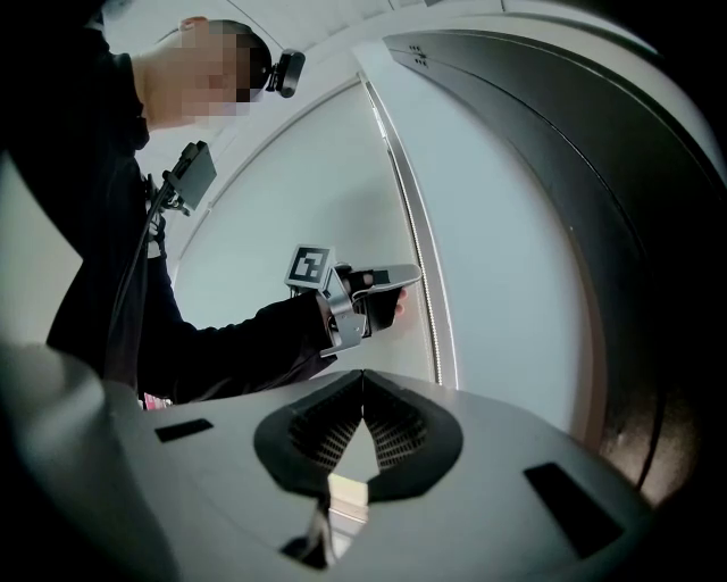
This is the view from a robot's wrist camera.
Operator: What's the depth to the spot at (448, 315)? In cm, please.
Robot: 29.5 centimetres.
Operator: What's the depth to the spot at (458, 139)? In cm, please.
Robot: 32.0 centimetres.
Operator: What's the depth to the spot at (224, 288)? In cm, please.
Robot: 76.1 centimetres.
Operator: What's the depth to the spot at (210, 209)? In cm, please.
Robot: 129.0 centimetres.
Operator: What's the depth to the spot at (436, 317)? In cm, please.
Robot: 30.5 centimetres.
Operator: What's the depth to the spot at (399, 308)? In cm, please.
Robot: 28.8 centimetres.
